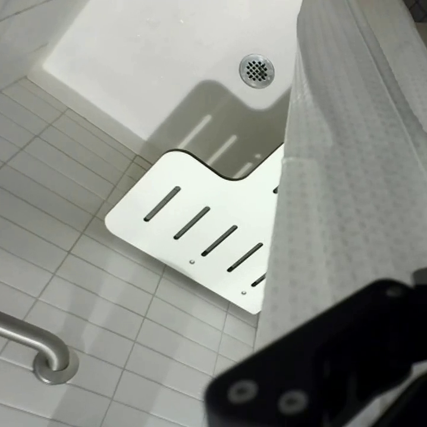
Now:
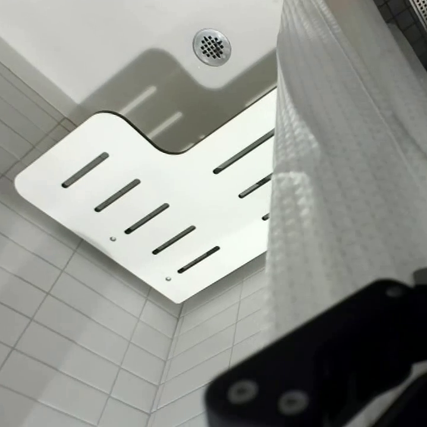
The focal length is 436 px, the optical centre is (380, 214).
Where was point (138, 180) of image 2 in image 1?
[208, 207]
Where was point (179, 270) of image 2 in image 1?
[252, 284]
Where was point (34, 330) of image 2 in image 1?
[138, 351]
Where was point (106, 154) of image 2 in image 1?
[178, 187]
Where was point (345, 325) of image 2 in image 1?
on the gripper
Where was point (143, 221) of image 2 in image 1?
[216, 243]
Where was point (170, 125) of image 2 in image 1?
[227, 149]
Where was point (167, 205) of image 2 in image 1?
[235, 227]
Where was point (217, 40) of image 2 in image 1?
[260, 63]
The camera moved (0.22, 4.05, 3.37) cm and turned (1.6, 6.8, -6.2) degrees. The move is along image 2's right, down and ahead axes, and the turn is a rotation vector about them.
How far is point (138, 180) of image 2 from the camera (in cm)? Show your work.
Match in image 1: (208, 207)
Lens distortion: small
Without the rotation = (208, 207) rotated by (-1.6, -6.8, 6.2) degrees = (146, 197)
Disparity in y = 197 - 180 = 17 px
Pixels from centre = 197 - 214 = -17 px
Depth = (focal length × move down - pixels from centre × move ahead) / disparity = (436 × 4.05 - (-17) × 3.37) / 17 = (1765.8 - (-57.29)) / 17 = 1823.09 / 17 = 107.2 cm
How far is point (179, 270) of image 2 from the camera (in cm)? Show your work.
Match in image 1: (252, 284)
Lens distortion: small
Without the rotation = (252, 284) rotated by (-1.6, -6.8, 6.2) degrees = (185, 282)
Disparity in y = 282 - 270 = 12 px
Pixels from centre = 282 - 214 = 68 px
Depth = (focal length × move down - pixels from centre × move ahead) / disparity = (436 × 4.05 - 68 × 3.37) / 12 = (1765.8 - 229.16) / 12 = 1536.64 / 12 = 128.1 cm
